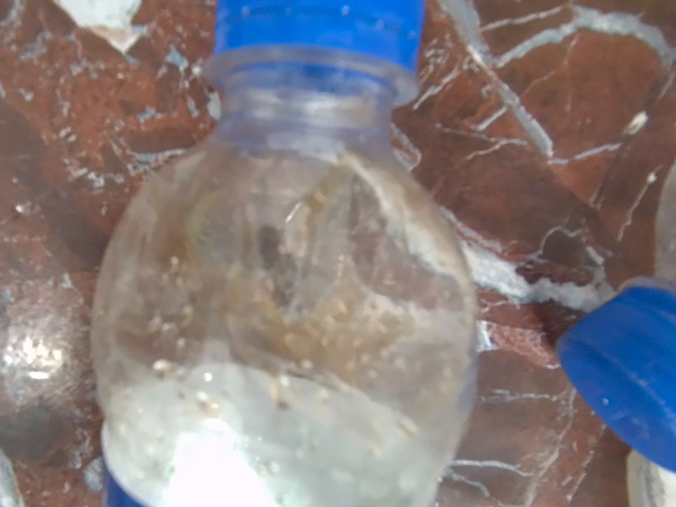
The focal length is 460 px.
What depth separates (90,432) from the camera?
9.8 cm

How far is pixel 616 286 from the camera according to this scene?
133 mm

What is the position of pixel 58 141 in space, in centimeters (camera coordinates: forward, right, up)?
(8.7, -5.7, 2.1)

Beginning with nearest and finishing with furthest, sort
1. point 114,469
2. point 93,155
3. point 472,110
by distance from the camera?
point 114,469, point 93,155, point 472,110

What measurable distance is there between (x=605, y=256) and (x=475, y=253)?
0.03 m

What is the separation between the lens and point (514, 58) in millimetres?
114

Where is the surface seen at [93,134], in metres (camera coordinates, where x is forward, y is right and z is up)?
(0.089, -0.050, 0.023)

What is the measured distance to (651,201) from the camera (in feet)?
0.43

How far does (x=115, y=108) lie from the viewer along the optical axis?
90mm

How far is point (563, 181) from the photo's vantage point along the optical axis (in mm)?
123

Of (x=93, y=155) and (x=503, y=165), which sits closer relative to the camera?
(x=93, y=155)

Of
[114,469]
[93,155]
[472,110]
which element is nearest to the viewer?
[114,469]

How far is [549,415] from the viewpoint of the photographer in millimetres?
134

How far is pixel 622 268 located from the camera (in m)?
0.13

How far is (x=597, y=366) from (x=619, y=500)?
0.07m

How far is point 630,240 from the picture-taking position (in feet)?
0.43

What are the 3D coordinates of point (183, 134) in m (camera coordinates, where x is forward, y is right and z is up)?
(0.095, -0.033, 0.023)

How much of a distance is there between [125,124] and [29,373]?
0.184 ft

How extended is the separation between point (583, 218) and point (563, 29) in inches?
1.56

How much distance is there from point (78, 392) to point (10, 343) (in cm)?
1.8

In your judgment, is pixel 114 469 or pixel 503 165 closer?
pixel 114 469

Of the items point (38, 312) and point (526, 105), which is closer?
point (38, 312)
